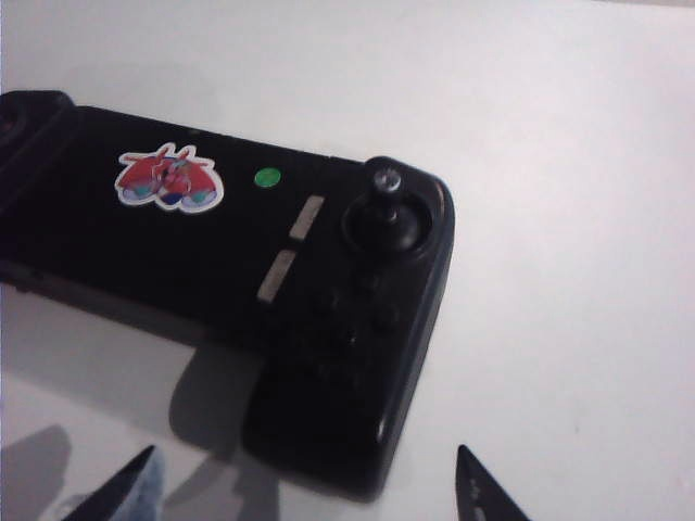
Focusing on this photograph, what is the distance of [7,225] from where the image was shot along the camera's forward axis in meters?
0.182

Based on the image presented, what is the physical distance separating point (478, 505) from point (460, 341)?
9.5cm

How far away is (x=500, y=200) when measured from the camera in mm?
204

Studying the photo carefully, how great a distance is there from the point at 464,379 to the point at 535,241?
6.4 cm

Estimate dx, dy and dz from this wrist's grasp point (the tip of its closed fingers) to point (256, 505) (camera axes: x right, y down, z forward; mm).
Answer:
(-20, 37, 54)

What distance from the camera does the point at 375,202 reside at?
0.154 m

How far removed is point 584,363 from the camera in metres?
0.163

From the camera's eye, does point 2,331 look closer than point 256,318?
No

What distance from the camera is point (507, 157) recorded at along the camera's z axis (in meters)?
0.217

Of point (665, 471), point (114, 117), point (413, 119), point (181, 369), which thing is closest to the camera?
point (665, 471)

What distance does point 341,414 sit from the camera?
0.403 ft

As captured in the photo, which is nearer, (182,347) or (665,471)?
(665,471)

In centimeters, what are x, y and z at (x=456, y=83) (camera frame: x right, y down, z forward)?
(5.1, -8.8, 24.8)

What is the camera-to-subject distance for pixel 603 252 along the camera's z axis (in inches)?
7.31

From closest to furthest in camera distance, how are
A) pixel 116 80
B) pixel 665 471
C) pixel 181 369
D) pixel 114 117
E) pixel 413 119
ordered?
pixel 665 471
pixel 181 369
pixel 114 117
pixel 413 119
pixel 116 80

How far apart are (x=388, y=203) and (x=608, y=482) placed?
104 millimetres

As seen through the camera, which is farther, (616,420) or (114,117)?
(114,117)

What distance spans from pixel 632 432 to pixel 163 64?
28.5 cm

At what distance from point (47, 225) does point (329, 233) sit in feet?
0.349

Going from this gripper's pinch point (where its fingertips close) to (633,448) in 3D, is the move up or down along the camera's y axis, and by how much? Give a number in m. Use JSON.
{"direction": "down", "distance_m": 0.019}

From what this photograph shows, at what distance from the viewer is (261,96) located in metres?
0.259

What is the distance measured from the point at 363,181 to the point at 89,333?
11.9 cm

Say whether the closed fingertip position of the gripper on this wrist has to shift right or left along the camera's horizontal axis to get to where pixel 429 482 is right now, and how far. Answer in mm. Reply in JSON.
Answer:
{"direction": "right", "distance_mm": 32}

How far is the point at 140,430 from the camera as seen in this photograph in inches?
6.54

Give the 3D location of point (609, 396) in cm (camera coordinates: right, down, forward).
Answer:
(8.1, 4.3, 15.7)

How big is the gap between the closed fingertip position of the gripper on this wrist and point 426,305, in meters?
0.056

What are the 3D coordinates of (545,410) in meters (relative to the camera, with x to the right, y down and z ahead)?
(0.060, 0.048, 0.156)
